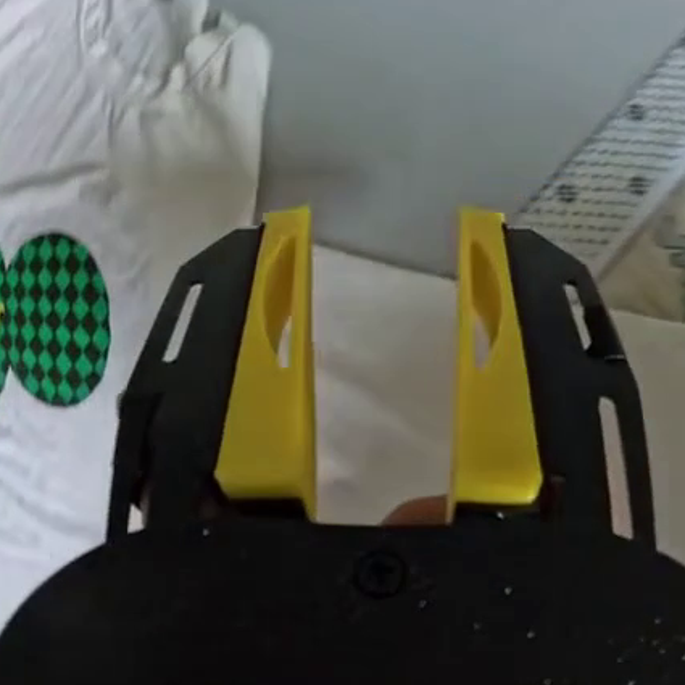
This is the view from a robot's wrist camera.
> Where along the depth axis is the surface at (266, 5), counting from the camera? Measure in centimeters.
21 cm
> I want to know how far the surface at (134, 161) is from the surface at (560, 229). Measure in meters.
0.25 m
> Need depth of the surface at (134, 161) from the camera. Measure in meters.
0.25 m
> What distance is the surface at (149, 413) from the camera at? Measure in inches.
3 in
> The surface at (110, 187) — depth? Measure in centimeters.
25 cm
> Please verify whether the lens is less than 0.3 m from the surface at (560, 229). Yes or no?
Yes
